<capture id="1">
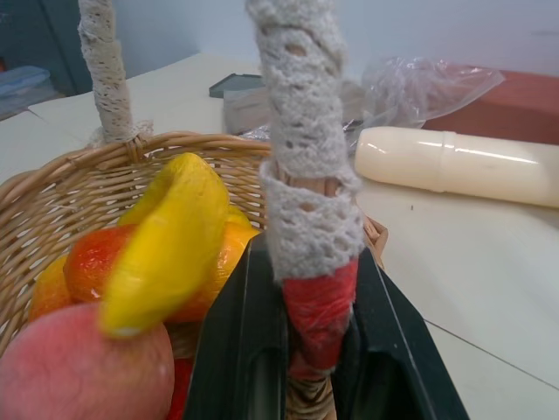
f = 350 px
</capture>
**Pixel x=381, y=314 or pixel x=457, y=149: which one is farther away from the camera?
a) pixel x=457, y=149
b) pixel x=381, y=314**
a

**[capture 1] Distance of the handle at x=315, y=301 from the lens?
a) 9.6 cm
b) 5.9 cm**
b

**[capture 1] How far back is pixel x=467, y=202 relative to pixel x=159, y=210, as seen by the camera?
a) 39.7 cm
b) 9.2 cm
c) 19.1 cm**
c

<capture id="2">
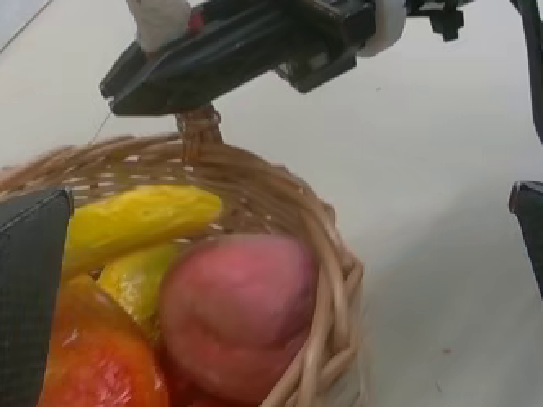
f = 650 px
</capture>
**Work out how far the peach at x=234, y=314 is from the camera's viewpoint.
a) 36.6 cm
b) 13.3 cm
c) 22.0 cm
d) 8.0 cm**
c

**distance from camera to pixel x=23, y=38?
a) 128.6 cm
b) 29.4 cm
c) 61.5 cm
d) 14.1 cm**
c

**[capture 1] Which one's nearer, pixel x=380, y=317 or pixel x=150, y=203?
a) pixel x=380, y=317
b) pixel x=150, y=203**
a

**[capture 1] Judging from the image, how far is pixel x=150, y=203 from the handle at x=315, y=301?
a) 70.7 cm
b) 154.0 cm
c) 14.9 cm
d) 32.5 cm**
c

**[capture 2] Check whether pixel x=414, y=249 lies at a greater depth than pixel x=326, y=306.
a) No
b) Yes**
b

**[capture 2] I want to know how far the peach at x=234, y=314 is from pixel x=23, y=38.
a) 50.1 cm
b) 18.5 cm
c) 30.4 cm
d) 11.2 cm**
a

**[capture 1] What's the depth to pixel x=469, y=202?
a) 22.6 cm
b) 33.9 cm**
b

